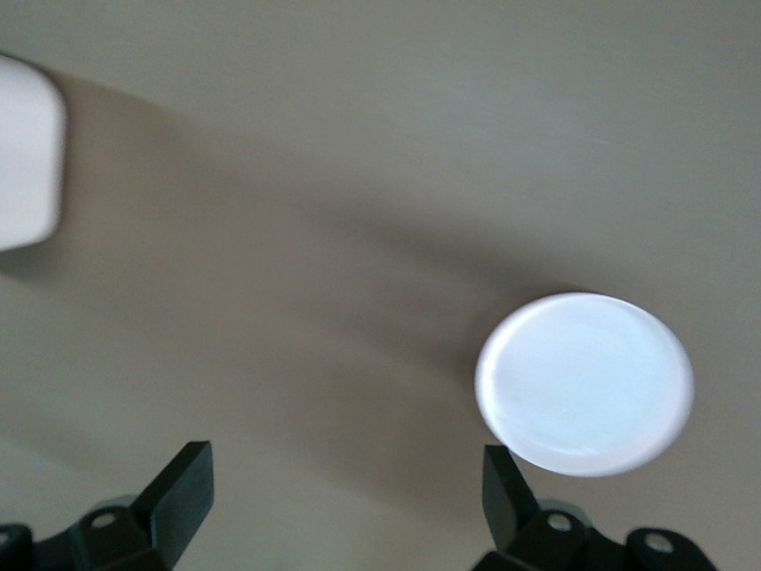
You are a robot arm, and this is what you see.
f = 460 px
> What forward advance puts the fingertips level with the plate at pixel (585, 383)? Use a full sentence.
Along the tool axis, the plate at pixel (585, 383) sits beyond the tool tip by 271 mm.
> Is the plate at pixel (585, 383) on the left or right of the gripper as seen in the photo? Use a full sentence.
In this image, the plate at pixel (585, 383) sits on the gripper's right.
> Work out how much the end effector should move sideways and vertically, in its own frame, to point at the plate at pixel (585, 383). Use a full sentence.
To center the plate at pixel (585, 383) on the tool axis, the gripper moves 209 mm to the right and 65 mm down.
